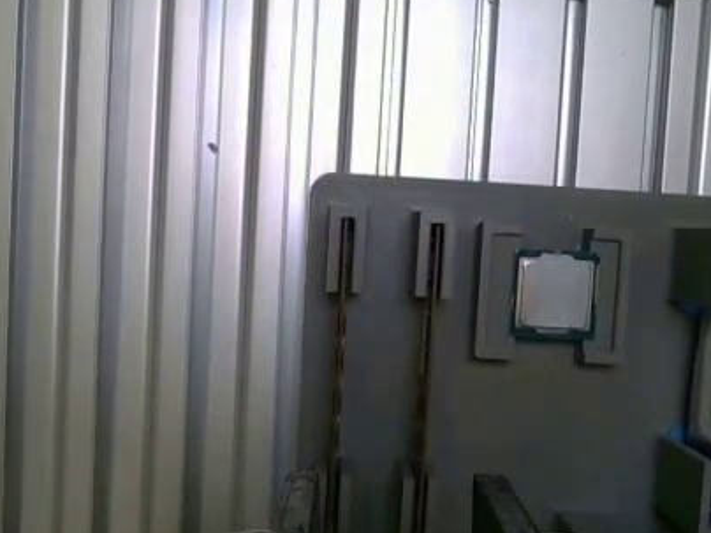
Operator: What's the distance to the grey tray at <560, 428> from the camera position? Tell me briefly.
Robot: Estimated at 0.30 m.
Operator: What's the distance from my viewpoint to the square silver processor chip at <557, 292>? Tell me briefly.
Robot: Approximately 0.29 m.
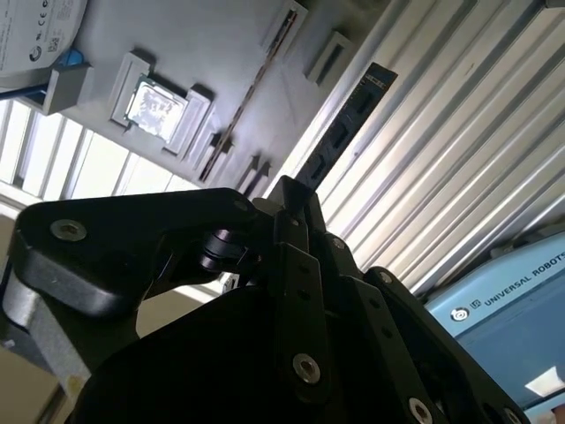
Operator: What's the distance to the ribbed table at <459, 177> from the camera position? Tell me briefly.
Robot: Estimated at 0.30 m.
Operator: What's the distance from my viewpoint to the ram at <349, 128>? Tell me briefly.
Robot: Approximately 0.13 m.
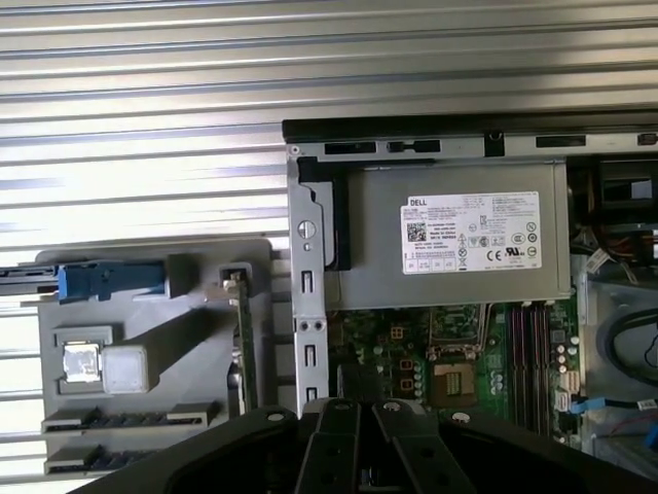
Operator: What's the distance to the white label at <470, 232> from the camera position? Tell me briefly.
Robot: Estimated at 0.22 m.
Operator: What's the distance from my viewpoint to the spot at <517, 54>? Tell me briefly.
Robot: Approximately 0.38 m.
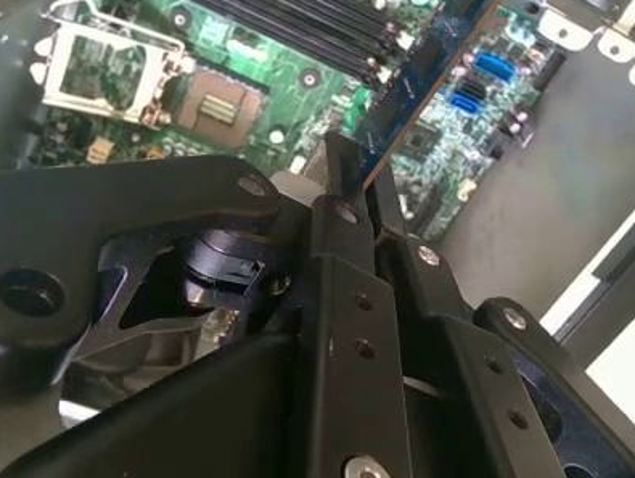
Operator: What's the distance to the ram at <434, 50> from the camera position? Tell me briefly.
Robot: Estimated at 0.13 m.
Operator: What's the distance from my viewpoint to the spot at <272, 362>? Tell me briefly.
Robot: Approximately 0.08 m.
